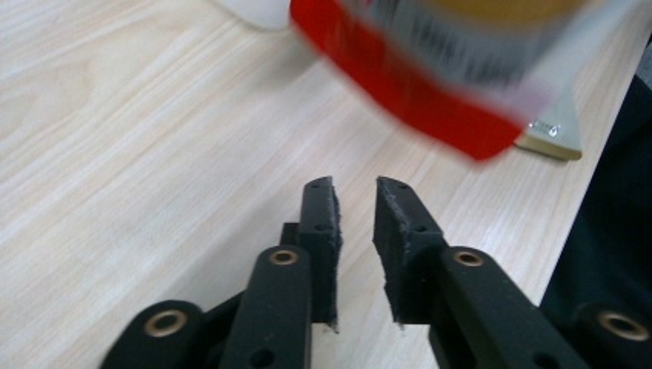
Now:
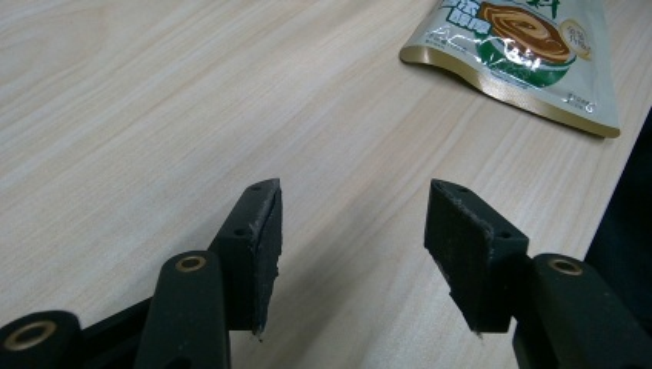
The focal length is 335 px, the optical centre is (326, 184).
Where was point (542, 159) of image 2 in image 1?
[509, 184]
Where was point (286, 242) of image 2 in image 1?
hidden
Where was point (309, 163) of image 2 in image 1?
[287, 203]
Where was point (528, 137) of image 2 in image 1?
[495, 164]
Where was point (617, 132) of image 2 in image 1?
[579, 155]
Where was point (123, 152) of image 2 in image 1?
[111, 203]
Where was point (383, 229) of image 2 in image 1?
[358, 263]
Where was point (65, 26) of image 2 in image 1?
[52, 82]
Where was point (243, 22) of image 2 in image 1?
[221, 66]
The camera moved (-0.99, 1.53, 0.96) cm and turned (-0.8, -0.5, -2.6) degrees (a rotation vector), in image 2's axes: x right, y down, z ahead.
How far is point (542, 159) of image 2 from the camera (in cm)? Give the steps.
Match in image 1: (509, 184)
Lens distortion: small
Without the rotation = (509, 184) rotated by (0.8, 0.5, 2.6) degrees = (513, 188)
Disparity in x = 513 - 542 = -29 px
Pixels from centre = 513 - 326 = 187 px
Depth = (focal length * move right - pixels from centre * move ahead) / disparity = (335 * (-0.99) - 187 * 0.96) / (-29) = (-331.65 - 179.52) / (-29) = -511.17 / (-29) = 17.6 cm
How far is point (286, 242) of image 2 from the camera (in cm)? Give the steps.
Match in image 1: hidden, so can't triangulate
Estimated depth ≈ 13.5 cm
